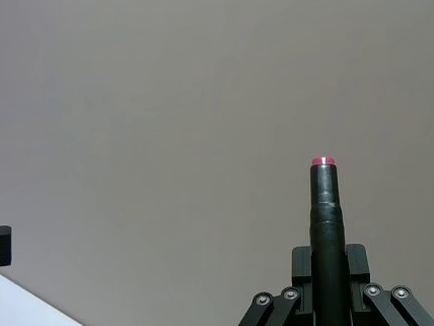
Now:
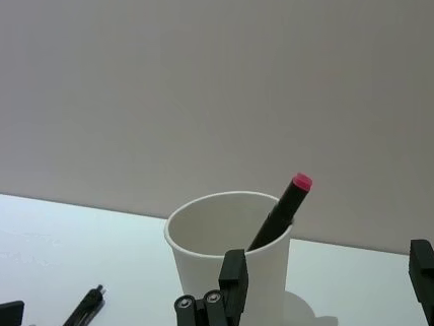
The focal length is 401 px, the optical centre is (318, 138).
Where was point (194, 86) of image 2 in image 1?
[283, 227]
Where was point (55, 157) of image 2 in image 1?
[96, 260]
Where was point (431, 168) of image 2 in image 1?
out of view
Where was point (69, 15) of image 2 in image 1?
[166, 107]
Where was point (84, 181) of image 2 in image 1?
[116, 300]
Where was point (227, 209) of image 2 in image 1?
out of view
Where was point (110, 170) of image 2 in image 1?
[148, 297]
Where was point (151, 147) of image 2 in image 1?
[206, 287]
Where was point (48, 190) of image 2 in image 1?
[75, 295]
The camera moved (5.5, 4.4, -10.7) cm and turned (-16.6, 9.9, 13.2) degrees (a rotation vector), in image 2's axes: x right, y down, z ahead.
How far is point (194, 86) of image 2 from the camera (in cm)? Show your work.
Match in image 1: (283, 227)
Lens distortion: small
Without the rotation = (283, 227) rotated by (16.6, -9.9, -13.2) degrees = (222, 125)
Disparity in y = 125 − 86 = 39 px
Pixels from centre = 125 − 138 = -13 px
Depth = (focal length × move down − pixels from centre × move ahead) / disparity = (401 × 4.4 − (-13) × (-10.7)) / 39 = (1764.4 − 139.1) / 39 = 1625.3 / 39 = 41.7 cm
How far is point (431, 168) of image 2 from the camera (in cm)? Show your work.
Match in image 1: out of view, so can't triangulate
Depth by eye ≈ 38.4 cm
